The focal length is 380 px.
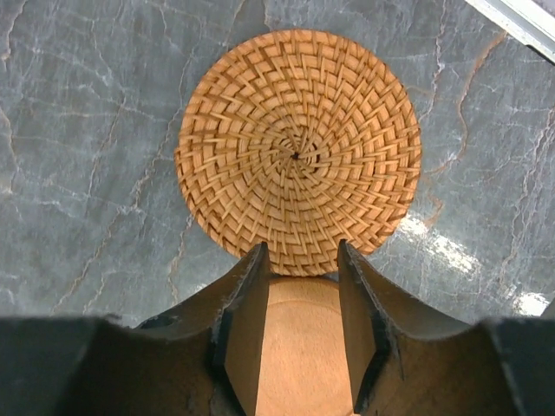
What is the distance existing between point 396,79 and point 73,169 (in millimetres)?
149

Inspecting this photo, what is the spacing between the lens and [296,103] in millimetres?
161

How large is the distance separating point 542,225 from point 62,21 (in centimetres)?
23.4

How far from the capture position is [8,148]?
177 mm

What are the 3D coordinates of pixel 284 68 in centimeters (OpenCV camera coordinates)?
(0.4, -5.9, 15.9)

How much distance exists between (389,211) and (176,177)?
0.098m

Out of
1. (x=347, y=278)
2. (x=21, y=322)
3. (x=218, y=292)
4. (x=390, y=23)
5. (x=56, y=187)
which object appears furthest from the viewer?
(x=56, y=187)

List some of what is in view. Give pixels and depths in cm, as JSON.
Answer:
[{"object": "smooth cork coaster", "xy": [304, 347], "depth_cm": 17.8}, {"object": "woven round coaster", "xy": [297, 152], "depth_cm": 16.4}]

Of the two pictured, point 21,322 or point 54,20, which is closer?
point 21,322

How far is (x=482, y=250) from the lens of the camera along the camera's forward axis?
0.170 meters

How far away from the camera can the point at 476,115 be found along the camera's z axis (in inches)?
6.34

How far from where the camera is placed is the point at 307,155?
0.164 metres

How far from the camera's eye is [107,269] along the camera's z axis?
0.183 meters

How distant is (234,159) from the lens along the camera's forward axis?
0.547 feet

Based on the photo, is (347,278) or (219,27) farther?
(219,27)

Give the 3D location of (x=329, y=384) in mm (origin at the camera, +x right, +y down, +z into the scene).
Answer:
(26, 86, 179)

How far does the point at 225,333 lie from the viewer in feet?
0.230

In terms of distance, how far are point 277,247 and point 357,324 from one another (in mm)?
82
